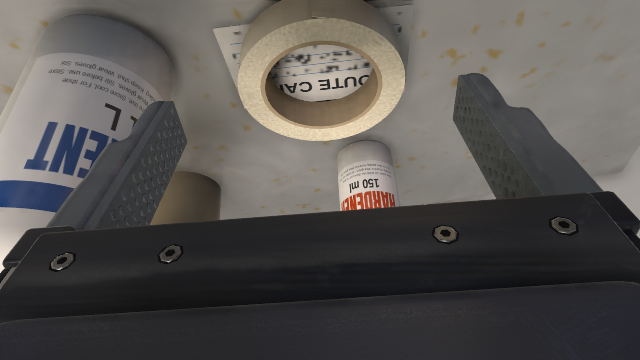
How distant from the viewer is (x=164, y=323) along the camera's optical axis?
0.202 feet

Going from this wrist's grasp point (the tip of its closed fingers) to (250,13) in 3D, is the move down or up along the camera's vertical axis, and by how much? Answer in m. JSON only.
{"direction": "up", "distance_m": 0.076}

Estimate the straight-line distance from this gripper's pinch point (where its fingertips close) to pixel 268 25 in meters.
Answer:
0.100

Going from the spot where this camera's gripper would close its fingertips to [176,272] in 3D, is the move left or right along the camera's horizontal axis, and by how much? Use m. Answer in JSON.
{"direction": "left", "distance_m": 0.024}

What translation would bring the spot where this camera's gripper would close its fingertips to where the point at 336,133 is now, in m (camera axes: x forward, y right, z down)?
(0.149, 0.015, -0.008)

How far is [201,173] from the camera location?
1.316 ft

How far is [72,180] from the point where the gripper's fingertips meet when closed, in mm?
120

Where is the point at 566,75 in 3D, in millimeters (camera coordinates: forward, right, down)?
(304, 188, -80)

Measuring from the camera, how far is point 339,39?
0.771 feet

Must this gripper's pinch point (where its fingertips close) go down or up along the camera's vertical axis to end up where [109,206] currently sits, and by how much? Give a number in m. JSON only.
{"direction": "down", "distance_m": 0.036}

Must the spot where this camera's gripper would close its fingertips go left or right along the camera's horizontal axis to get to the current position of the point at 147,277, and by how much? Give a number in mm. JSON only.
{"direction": "left", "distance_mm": 29}

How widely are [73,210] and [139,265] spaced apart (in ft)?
0.159

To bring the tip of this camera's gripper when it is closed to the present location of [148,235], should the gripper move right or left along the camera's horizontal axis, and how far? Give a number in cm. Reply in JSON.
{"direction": "left", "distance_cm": 3.2}

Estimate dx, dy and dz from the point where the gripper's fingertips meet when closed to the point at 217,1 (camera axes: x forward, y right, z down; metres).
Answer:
(0.080, -0.060, -0.080)

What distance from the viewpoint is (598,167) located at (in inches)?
16.51

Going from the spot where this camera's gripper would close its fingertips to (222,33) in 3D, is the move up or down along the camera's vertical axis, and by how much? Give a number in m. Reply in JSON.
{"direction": "up", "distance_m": 0.066}

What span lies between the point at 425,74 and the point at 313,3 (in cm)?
11.1

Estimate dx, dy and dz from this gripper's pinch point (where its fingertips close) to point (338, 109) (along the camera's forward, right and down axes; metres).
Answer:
(0.147, 0.016, -0.026)

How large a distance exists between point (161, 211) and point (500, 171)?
323mm

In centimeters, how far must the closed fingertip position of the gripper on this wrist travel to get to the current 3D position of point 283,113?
13.6
